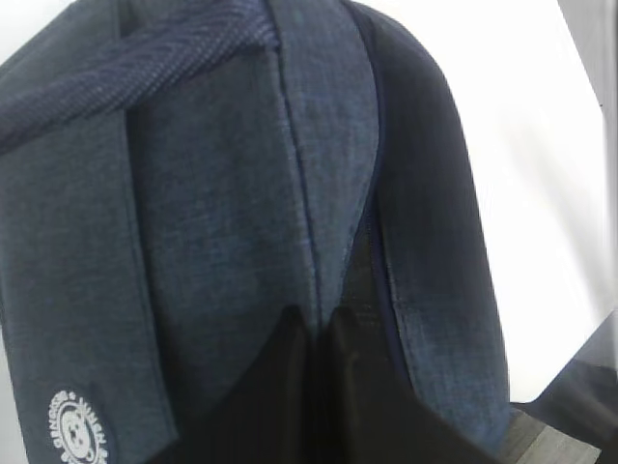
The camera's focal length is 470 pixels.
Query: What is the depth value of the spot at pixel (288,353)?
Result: Approx. 0.093 m
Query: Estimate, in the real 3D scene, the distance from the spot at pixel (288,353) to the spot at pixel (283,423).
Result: Approx. 0.023 m
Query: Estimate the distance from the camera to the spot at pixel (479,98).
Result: Approx. 0.537 m
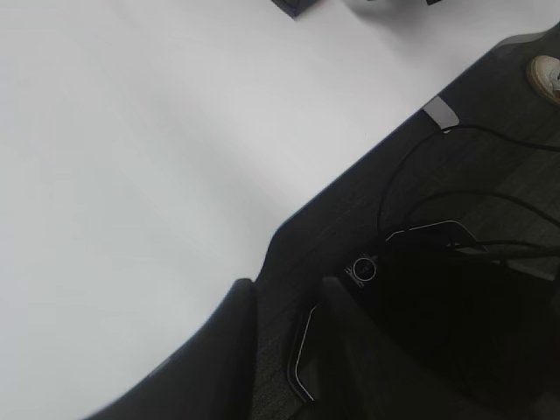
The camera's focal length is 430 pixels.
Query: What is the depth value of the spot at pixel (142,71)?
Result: Approx. 0.442 m
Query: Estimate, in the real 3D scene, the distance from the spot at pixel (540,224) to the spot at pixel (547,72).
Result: Approx. 0.435 m
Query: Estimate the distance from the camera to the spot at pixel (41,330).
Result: Approx. 0.382 m
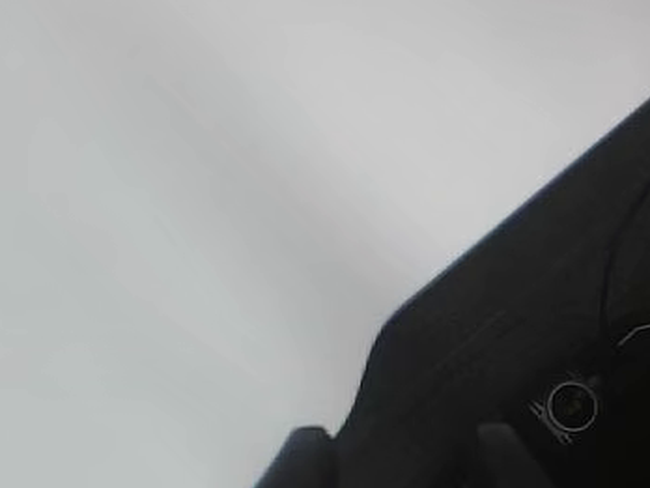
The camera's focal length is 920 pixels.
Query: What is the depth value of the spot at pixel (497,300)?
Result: Approx. 1.138 m
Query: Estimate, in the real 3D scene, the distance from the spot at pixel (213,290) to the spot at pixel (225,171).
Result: Approx. 0.056 m
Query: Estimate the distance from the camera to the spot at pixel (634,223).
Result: Approx. 1.155 m
